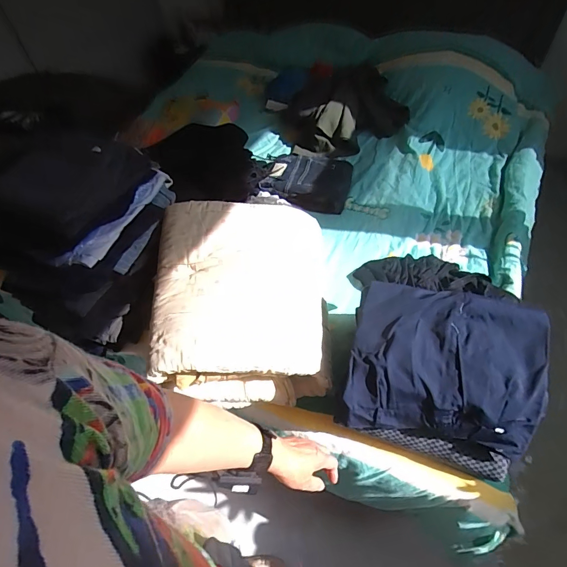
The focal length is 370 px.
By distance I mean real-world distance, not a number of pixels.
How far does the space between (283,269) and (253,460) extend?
1.750ft

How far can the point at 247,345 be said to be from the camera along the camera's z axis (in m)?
0.820

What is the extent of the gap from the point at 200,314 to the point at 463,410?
0.578 metres

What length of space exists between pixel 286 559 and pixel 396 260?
1018 mm

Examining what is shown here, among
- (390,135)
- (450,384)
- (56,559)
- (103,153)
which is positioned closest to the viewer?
(56,559)

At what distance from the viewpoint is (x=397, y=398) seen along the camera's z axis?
0.733m

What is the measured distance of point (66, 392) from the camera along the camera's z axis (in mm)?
190

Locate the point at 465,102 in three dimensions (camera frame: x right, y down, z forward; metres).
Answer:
(0.765, -0.759, 1.546)

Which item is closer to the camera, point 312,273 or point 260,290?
point 260,290

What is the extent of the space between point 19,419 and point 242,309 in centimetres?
70.2

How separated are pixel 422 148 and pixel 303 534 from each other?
147.9cm

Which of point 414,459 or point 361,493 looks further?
point 361,493

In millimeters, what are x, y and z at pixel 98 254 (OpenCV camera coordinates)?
(-453, -72, 899)

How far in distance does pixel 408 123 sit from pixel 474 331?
107.2cm

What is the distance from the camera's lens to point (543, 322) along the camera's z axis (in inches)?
29.15

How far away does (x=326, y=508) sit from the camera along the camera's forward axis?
1239mm

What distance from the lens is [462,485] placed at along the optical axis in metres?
0.789

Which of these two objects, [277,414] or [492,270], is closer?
[277,414]

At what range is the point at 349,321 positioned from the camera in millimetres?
1031

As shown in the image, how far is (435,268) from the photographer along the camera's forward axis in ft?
3.713

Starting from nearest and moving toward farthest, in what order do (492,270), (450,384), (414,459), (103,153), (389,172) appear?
(450,384)
(414,459)
(103,153)
(492,270)
(389,172)

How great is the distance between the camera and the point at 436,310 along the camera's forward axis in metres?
0.783

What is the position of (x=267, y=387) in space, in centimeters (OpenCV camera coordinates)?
(-3.8, 25.0, 87.9)
